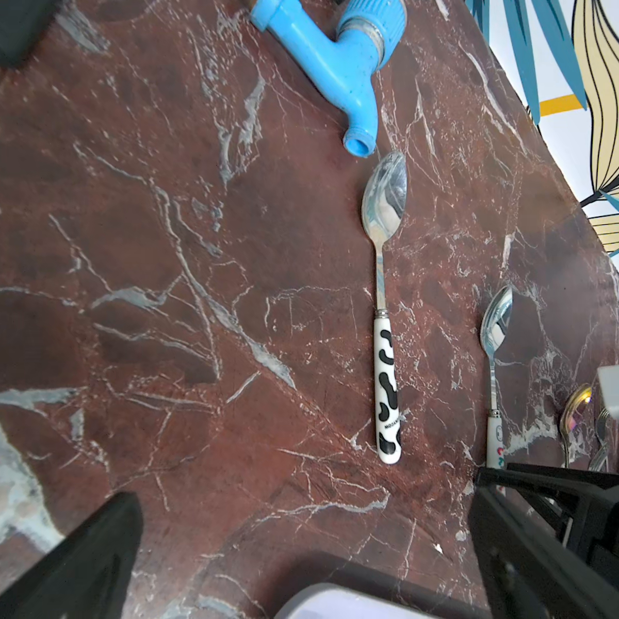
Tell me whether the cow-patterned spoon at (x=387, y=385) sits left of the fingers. Nope.
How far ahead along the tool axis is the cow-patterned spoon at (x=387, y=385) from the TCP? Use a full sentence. Depth-wise, along the approach, the cow-patterned spoon at (x=387, y=385) lies in front of the fingers by 107 millimeters.
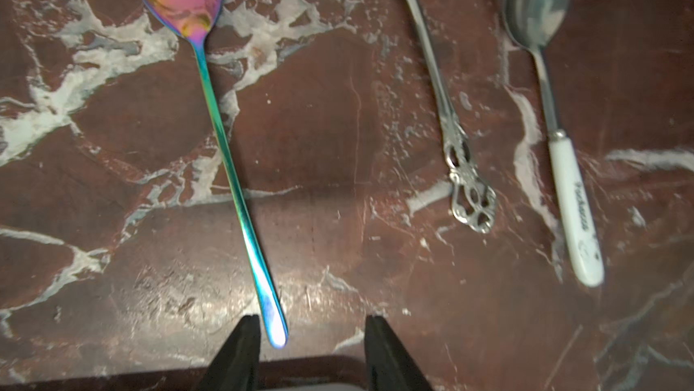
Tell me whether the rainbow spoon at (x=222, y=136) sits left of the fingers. Yep.
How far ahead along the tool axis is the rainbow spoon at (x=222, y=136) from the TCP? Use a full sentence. Depth-wise, along the approach, the rainbow spoon at (x=222, y=136) lies in front of the fingers by 65 millimeters.
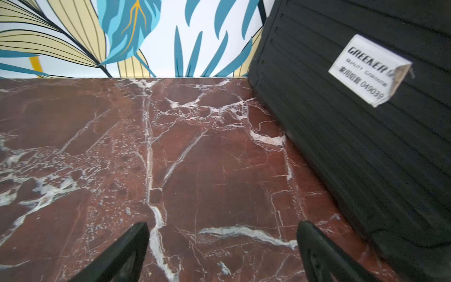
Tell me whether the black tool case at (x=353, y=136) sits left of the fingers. Nope.
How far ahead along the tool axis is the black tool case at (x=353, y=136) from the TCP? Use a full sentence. Depth-wise, along the approach, the black tool case at (x=353, y=136) lies in front of the fingers by 97 millimeters.
